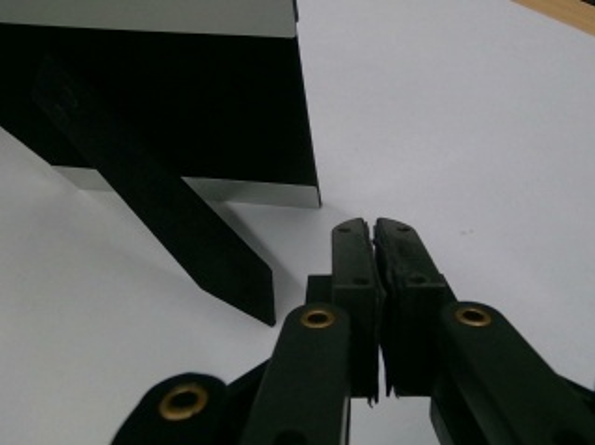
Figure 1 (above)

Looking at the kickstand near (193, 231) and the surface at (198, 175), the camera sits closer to the kickstand near (193, 231).
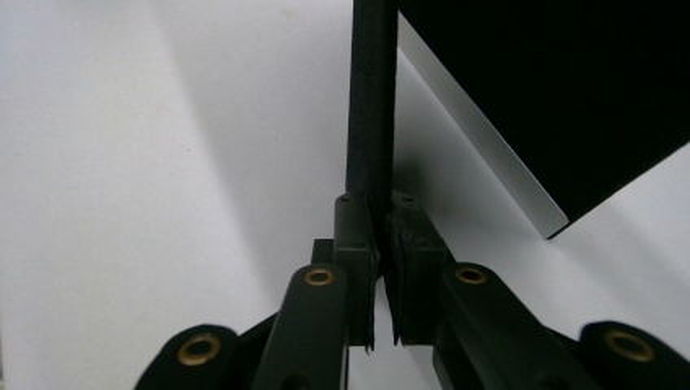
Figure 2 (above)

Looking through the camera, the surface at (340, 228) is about 8.5 cm away.
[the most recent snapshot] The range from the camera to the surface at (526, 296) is 13.7 cm.
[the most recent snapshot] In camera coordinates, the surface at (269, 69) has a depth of 18.6 cm.
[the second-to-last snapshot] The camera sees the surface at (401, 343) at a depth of 7.6 cm.
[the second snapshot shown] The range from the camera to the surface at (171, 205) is 15.8 cm.
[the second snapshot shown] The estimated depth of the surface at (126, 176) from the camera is 16.5 cm.
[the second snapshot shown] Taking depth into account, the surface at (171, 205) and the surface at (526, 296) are 15.4 cm apart.
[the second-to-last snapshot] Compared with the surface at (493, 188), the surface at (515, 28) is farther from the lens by 9.4 cm.
